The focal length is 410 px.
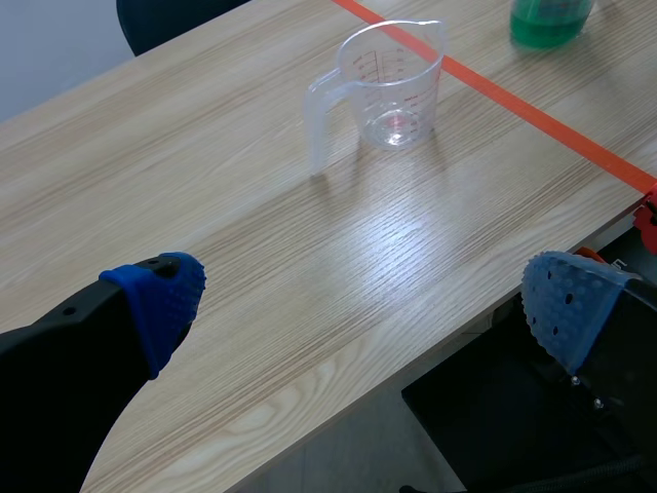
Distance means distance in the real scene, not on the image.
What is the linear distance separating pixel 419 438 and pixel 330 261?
75.2cm

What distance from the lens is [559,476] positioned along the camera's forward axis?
0.40 meters

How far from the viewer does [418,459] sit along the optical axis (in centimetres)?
90.7

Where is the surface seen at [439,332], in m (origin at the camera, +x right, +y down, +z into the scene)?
(0.078, 0.056, 0.290)

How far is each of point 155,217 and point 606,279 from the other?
0.40 meters

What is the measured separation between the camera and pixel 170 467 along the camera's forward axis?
27.3 centimetres

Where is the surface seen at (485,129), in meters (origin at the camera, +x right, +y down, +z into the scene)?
(0.148, -0.120, 0.387)

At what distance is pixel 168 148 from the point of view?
462 mm

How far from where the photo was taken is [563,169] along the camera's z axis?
13.59 inches

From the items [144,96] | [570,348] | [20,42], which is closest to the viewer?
[570,348]

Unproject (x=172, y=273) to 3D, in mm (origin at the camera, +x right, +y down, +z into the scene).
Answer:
(-39, 5, 98)

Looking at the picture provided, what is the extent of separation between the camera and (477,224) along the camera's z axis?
1.089 feet

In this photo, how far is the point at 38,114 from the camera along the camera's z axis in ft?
1.82

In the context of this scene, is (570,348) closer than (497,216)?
Yes

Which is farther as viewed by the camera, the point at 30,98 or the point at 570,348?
the point at 30,98

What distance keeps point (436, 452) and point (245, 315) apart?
0.77 meters

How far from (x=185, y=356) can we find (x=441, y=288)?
20.7 centimetres

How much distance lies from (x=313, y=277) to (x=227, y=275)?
0.254 feet

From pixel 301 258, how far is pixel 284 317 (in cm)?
5.5

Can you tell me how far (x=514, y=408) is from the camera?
45.7 cm

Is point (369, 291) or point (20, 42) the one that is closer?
point (369, 291)

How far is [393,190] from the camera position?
368mm

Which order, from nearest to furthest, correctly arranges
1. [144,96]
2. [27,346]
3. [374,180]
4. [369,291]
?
[27,346], [369,291], [374,180], [144,96]
